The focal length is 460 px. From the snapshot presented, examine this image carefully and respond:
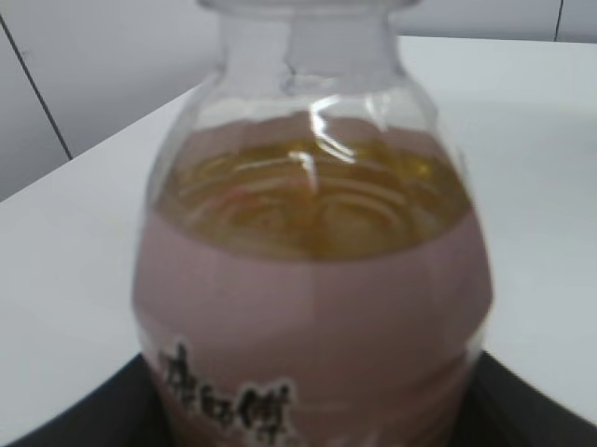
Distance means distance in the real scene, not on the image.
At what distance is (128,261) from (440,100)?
0.33 metres

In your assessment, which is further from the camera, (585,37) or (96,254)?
(585,37)

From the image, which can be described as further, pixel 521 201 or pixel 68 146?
pixel 68 146

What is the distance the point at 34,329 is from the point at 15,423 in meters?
0.07

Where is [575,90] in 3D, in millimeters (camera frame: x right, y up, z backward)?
(258, 109, -431)

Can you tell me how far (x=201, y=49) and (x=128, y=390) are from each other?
2.157 feet

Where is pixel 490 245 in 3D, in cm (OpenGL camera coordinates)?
(12.2, -2.4, -29.4)

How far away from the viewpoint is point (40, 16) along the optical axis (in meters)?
0.49

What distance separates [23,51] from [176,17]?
207mm

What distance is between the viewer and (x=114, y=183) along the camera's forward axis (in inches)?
16.75

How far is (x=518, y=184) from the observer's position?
0.34 metres

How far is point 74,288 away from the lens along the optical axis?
32.1cm

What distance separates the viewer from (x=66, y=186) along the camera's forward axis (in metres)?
0.44

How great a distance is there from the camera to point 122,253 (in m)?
0.34

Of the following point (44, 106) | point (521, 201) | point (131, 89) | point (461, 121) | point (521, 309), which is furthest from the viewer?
point (131, 89)

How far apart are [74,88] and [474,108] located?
443 millimetres

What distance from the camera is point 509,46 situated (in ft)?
1.75

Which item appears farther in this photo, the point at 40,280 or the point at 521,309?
the point at 40,280

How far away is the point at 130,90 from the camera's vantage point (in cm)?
59.9

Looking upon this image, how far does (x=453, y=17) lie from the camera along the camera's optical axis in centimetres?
60.8

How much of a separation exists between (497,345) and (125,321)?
0.711ft

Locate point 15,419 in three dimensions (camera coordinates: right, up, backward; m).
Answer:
(-0.150, -0.113, -0.245)

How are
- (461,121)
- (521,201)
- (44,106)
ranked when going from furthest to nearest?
(44,106) > (461,121) > (521,201)
